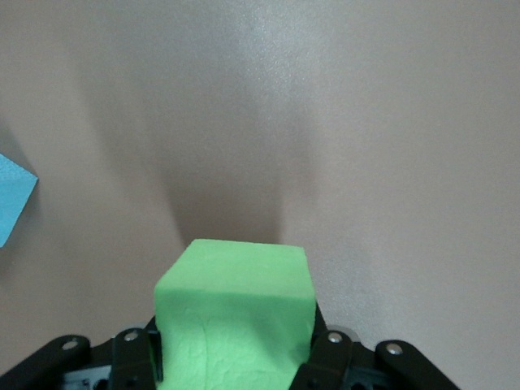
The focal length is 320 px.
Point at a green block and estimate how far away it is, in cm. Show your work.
Position in the image: (236, 302)
Endpoints: (156, 314), (314, 314)
Apparent size = 314 - 156 = 158 px
True size: about 5.9 cm
Distance = focal length * true size / apparent size = 320 * 5.9 / 158 = 11.9 cm
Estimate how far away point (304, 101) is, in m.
0.20
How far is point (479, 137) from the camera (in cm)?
19.7
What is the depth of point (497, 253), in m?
0.21
